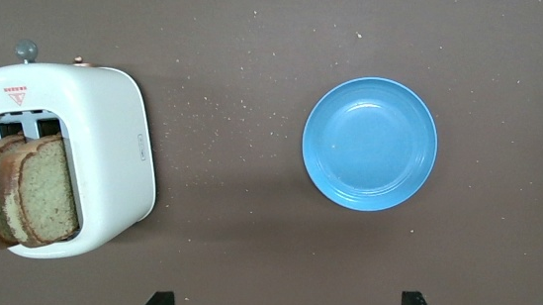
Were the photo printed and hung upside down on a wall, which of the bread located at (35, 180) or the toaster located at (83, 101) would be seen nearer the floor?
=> the toaster
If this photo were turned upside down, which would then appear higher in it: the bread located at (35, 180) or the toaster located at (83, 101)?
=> the bread
